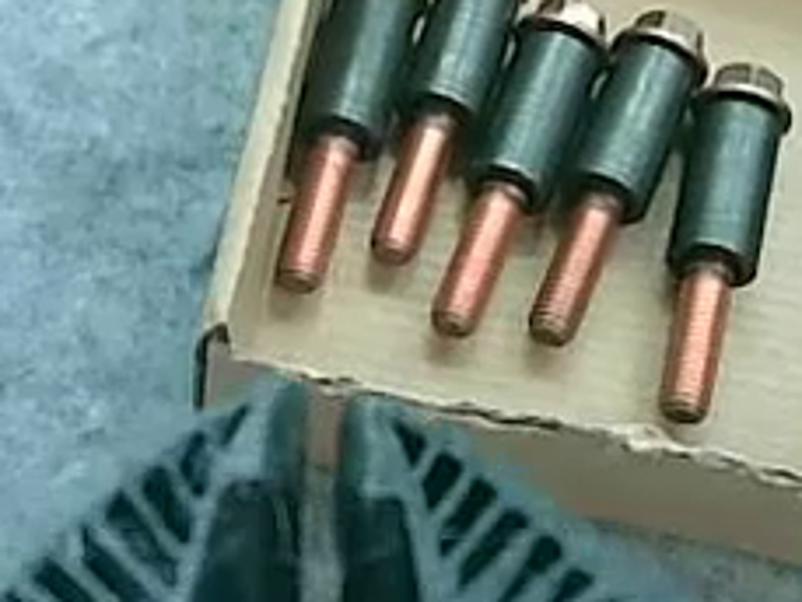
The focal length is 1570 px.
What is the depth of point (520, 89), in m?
0.312
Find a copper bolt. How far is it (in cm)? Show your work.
Pixel: (499, 208)
Edge pixels: (445, 335), (507, 186)
Size in the image = √((507 − 445)² + (335 − 186)²) = 161 px
Real size ≈ 3.2 cm
Depth = focal length × real size / size in the image = 1570 × 3.2 / 161 = 31.2 cm
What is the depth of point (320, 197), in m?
0.299
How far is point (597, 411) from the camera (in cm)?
29.8
